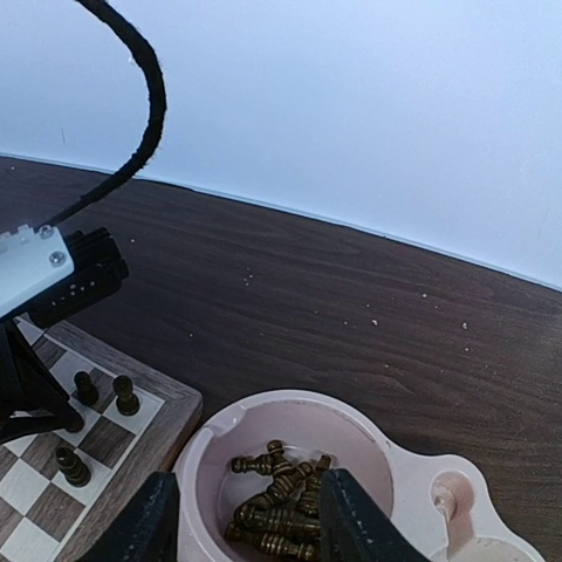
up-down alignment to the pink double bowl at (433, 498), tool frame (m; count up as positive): -0.126
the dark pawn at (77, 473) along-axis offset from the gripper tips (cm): 7.9
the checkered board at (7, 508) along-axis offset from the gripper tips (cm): 5.4
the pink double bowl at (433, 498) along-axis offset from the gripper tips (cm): 7.1
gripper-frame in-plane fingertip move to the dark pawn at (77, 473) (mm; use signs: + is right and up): -103, -106
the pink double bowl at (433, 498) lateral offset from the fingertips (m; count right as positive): +0.120
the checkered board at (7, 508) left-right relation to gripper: left
